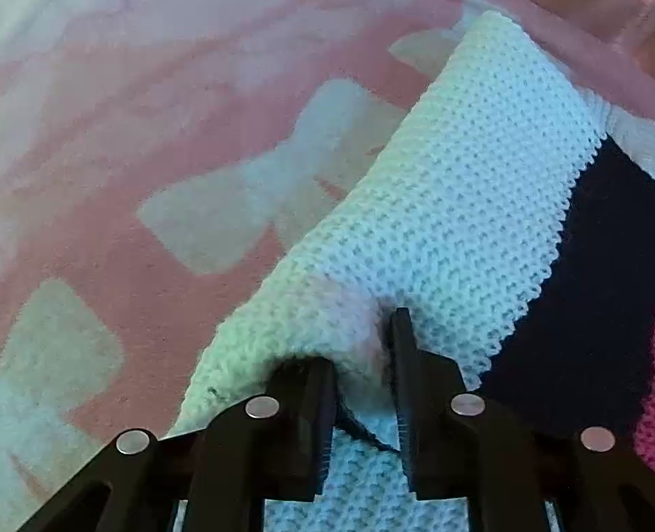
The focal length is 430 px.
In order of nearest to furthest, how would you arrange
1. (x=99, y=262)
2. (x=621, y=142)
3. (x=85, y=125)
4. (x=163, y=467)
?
(x=163, y=467) < (x=99, y=262) < (x=85, y=125) < (x=621, y=142)

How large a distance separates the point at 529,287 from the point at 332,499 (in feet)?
0.280

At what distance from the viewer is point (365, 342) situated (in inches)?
3.91

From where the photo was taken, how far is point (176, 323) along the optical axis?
0.125m

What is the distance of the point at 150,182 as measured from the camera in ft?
0.472

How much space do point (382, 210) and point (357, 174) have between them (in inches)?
1.94

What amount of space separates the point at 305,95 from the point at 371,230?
0.297 ft

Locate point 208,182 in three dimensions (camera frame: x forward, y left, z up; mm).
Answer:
(148, 43, 29)

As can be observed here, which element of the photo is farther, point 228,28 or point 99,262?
point 228,28

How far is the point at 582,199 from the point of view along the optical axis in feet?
0.451

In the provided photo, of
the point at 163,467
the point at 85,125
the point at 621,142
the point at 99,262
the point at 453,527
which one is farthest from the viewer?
the point at 621,142

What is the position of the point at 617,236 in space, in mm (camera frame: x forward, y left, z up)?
(132, -107, 8)

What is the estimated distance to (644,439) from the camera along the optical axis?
4.09 inches

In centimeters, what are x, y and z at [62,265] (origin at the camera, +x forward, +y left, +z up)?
(12.5, 9.0, -0.2)

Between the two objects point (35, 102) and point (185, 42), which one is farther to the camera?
point (185, 42)

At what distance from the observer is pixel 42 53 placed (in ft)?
0.531

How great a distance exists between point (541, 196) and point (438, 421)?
9.5 centimetres

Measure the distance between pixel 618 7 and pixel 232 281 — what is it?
25.2 cm

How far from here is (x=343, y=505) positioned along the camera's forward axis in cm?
10.0

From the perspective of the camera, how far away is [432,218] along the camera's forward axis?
117 mm

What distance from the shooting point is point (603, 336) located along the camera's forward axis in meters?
0.117

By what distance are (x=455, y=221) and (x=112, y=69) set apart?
16.3 centimetres

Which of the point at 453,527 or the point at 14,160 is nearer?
the point at 453,527
